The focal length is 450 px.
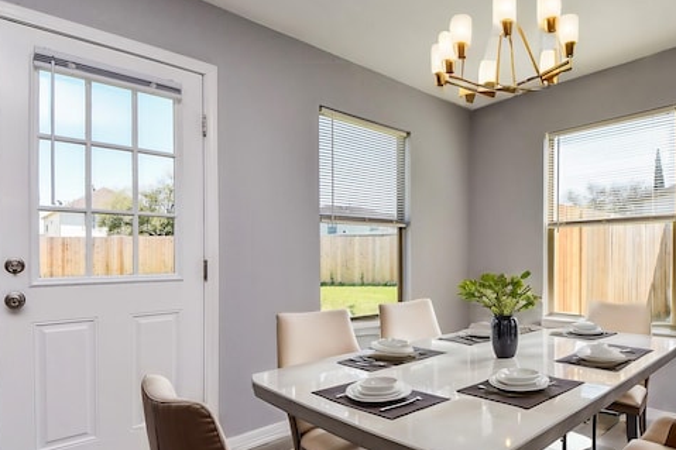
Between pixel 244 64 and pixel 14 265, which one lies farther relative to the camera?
pixel 244 64

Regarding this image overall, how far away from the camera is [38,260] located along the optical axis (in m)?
2.10

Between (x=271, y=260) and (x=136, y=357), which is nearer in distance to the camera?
(x=136, y=357)

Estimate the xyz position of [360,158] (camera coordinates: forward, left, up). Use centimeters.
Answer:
(357, -19, 52)

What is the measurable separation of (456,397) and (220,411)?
175 cm

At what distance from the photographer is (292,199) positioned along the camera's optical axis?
9.97 feet

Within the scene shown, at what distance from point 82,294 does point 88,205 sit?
43 cm

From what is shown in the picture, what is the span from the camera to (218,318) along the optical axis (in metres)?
2.61

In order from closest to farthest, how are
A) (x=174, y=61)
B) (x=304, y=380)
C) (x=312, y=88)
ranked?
(x=304, y=380)
(x=174, y=61)
(x=312, y=88)

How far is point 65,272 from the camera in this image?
85.6 inches

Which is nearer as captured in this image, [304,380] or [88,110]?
[304,380]

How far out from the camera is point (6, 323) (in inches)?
78.5

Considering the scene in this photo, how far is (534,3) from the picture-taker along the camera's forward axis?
253 cm

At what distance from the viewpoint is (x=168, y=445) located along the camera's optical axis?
2.77 feet

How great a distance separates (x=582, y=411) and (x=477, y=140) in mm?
3541

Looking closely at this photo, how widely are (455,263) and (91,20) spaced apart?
129 inches

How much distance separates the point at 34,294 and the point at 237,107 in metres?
1.46

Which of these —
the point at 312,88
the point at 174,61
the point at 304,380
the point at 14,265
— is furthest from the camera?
the point at 312,88

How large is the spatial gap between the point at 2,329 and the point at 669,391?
3.92 metres

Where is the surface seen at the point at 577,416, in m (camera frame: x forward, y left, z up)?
(1.13, -0.64, -0.51)

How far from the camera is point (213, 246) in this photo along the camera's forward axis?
8.60 ft

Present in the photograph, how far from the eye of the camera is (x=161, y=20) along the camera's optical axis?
2.54 metres

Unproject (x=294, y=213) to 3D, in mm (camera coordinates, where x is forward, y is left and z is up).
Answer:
(3039, 289, 71)
